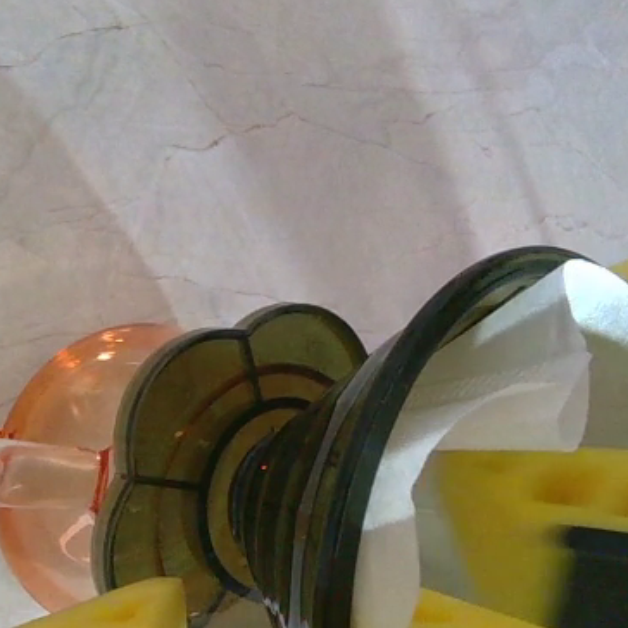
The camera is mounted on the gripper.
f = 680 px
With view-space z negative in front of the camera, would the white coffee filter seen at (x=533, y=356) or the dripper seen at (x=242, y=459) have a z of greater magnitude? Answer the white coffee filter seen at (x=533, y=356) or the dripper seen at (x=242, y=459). the dripper
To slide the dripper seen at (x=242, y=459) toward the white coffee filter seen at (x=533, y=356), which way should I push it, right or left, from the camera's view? right
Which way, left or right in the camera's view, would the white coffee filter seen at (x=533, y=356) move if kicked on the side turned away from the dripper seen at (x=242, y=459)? left
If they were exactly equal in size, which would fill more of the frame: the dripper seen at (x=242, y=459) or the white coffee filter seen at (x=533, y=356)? the white coffee filter
